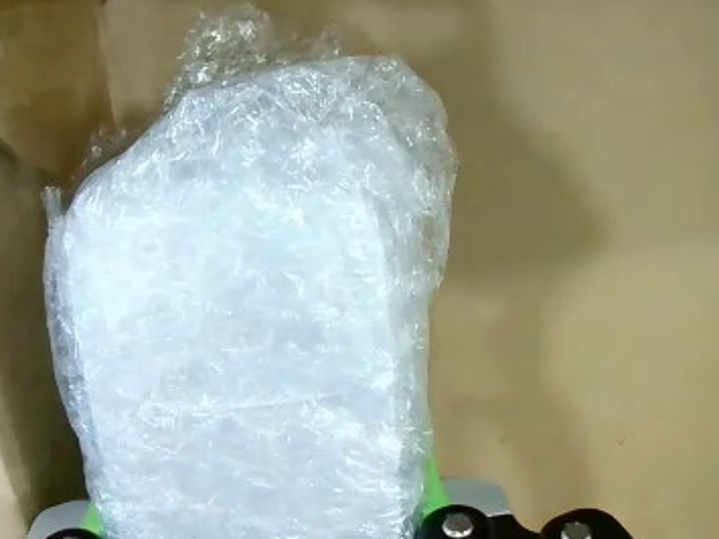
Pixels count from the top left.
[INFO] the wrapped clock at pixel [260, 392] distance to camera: 103 mm.
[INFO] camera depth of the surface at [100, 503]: 106 mm.
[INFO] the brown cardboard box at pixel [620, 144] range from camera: 184 mm.
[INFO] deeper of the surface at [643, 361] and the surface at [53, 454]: The surface at [643, 361].
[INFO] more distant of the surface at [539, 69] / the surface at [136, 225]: The surface at [539, 69].
